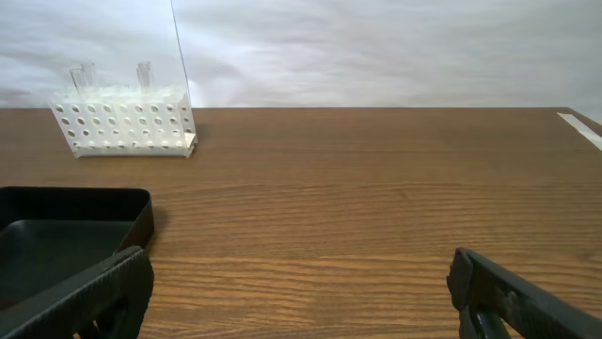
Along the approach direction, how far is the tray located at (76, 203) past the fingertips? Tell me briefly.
Around 17.7 centimetres forward.
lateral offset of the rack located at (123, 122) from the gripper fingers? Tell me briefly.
Around 27.4 centimetres to the left.
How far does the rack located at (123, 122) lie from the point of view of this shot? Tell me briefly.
I'd estimate 43.5 centimetres.
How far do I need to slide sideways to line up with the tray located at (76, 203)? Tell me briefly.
25.9 centimetres to the left, approximately.
